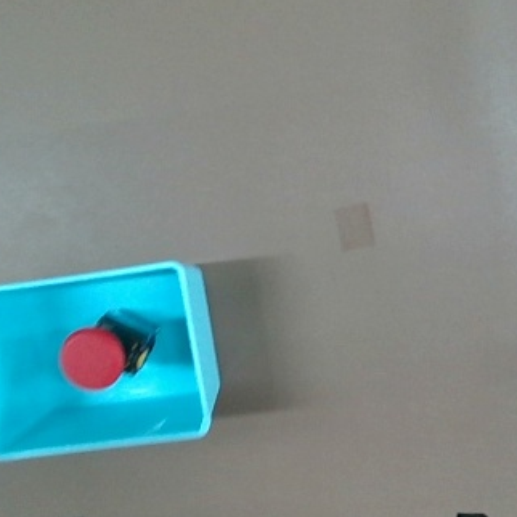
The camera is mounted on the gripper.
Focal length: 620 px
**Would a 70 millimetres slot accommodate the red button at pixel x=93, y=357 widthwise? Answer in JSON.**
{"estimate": true}

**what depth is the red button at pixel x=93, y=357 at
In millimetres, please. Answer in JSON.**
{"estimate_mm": 366}

